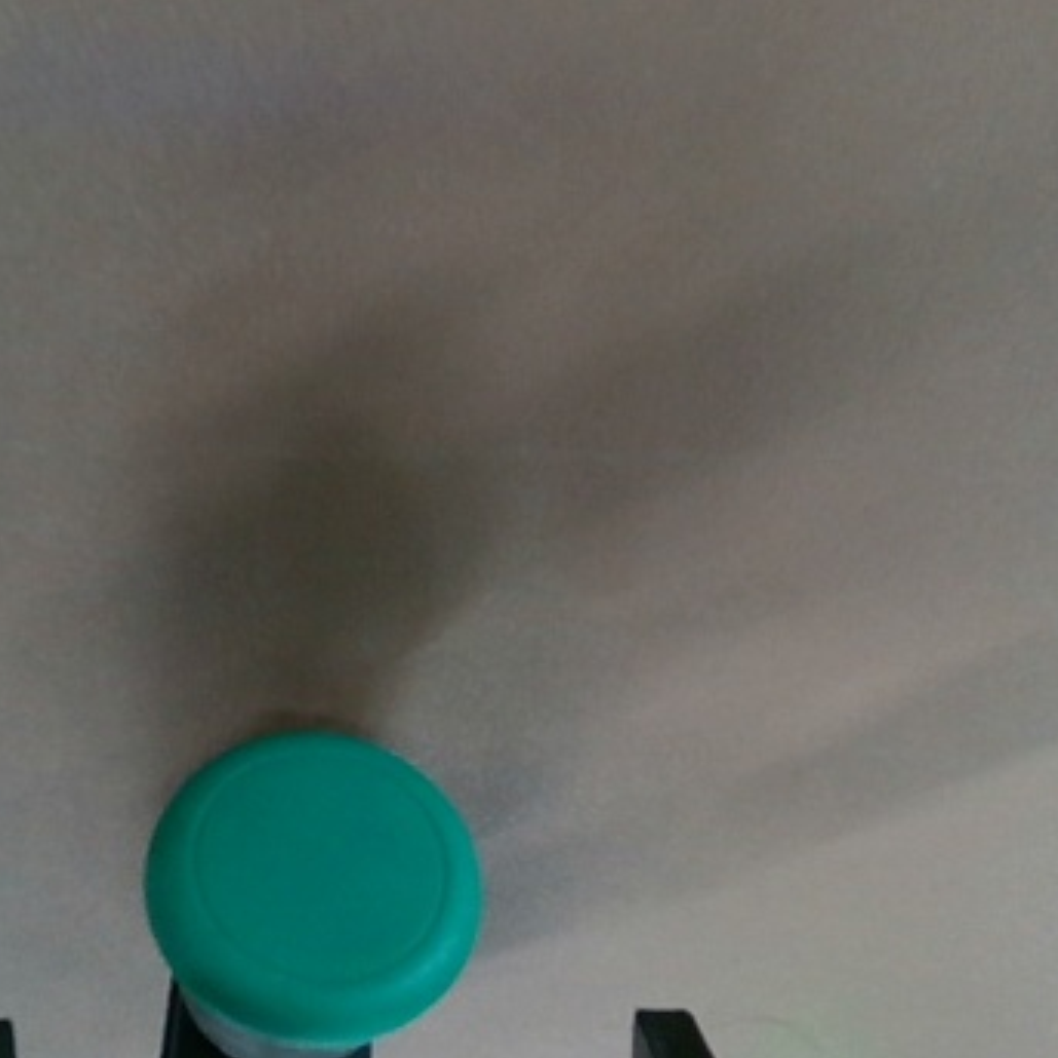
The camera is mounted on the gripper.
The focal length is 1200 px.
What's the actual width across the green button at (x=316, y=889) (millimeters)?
38 mm.
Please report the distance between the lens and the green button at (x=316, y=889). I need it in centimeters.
13.0 cm.
